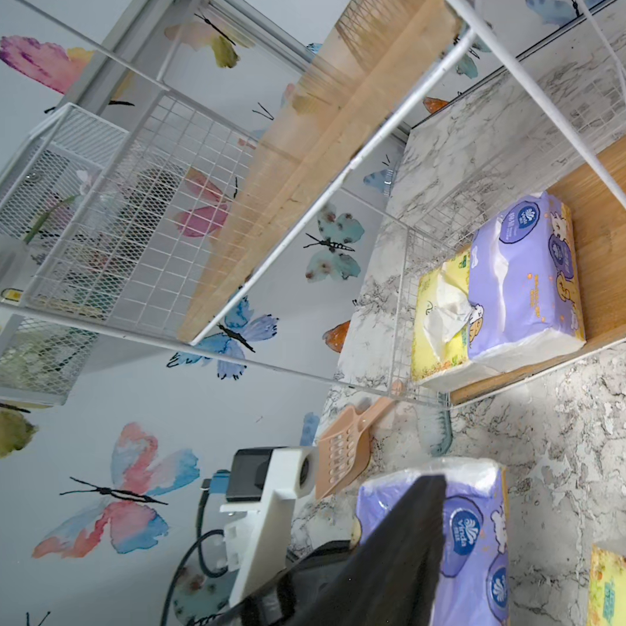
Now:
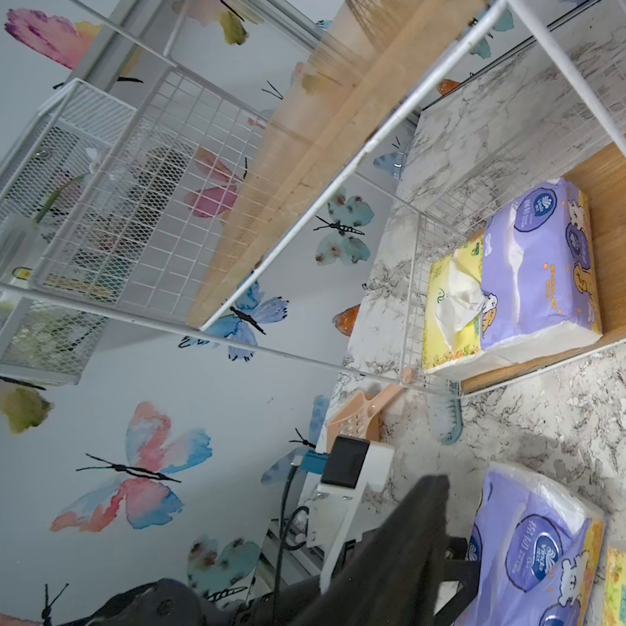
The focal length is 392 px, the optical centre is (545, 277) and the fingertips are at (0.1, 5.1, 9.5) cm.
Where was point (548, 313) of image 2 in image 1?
[532, 321]
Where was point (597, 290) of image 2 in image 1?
[580, 299]
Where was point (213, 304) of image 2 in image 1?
[204, 318]
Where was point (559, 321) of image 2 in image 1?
[542, 329]
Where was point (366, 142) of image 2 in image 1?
[351, 159]
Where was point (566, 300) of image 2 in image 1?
[549, 308]
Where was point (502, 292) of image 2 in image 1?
[488, 303]
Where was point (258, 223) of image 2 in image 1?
[248, 239]
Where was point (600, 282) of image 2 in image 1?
[583, 290]
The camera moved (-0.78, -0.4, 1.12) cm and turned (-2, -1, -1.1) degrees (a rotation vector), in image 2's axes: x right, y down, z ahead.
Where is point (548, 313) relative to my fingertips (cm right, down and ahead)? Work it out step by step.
Same point in image 1: (532, 321)
Lens distortion: small
Corrected for the turn = (532, 321) rotated by (2, 1, 1.1) degrees = (538, 307)
Disparity in x = 538 - 548 = -10 px
Pixels from centre = 538 - 545 = -7 px
Depth = (focal length * move right - pixels from centre * move ahead) / disparity = (392 * (-0.78) - (-7) * 1.12) / (-10) = (-305.76 - (-7.84)) / (-10) = -297.92 / (-10) = 29.8 cm
Right of the camera: about 0.2 cm
Down from the camera: about 2.5 cm
From the fingertips = (right, down, depth) - fingertips = (0.2, 2.5, 29.8) - (0.1, 5.1, 9.5) = (0.1, -2.6, 20.3) cm
Between the fingers? no
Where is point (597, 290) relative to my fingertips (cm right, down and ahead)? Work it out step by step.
Same point in image 1: (580, 299)
Lens distortion: small
Corrected for the turn = (580, 299) rotated by (2, 1, 1.1) degrees = (587, 286)
Disparity in x = 587 - 597 = -10 px
Pixels from centre = 587 - 545 = 42 px
Depth = (focal length * move right - pixels from centre * move ahead) / disparity = (392 * (-0.78) - 42 * 1.12) / (-10) = (-305.76 - 47.04) / (-10) = -352.8 / (-10) = 35.3 cm
Right of the camera = (x - centre x) * depth / focal length = (597 - 545) * 35.3 / 392 = 4.7 cm
Down from the camera = (y - centre y) * depth / focal length = (290 - 277) * 35.3 / 392 = 1.2 cm
From the fingertips = (right, down, depth) - fingertips = (4.7, 1.2, 35.3) - (0.1, 5.1, 9.5) = (4.6, -3.9, 25.8) cm
Between the fingers? no
